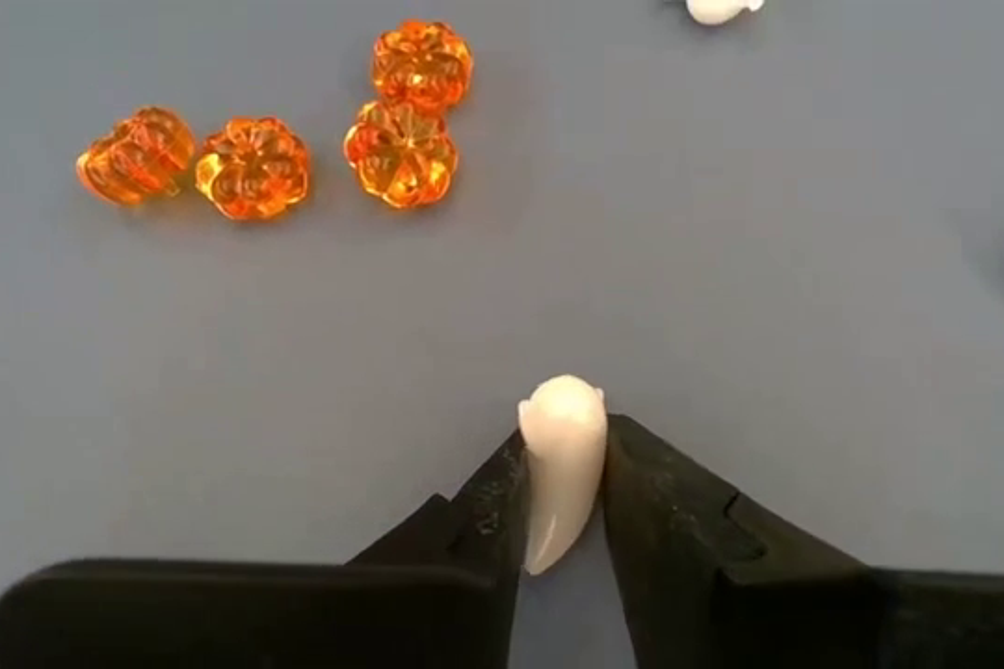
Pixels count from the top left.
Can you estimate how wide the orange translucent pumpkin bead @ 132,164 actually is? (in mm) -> Just about 24mm.
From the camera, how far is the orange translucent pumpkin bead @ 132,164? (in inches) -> About 5.0in.
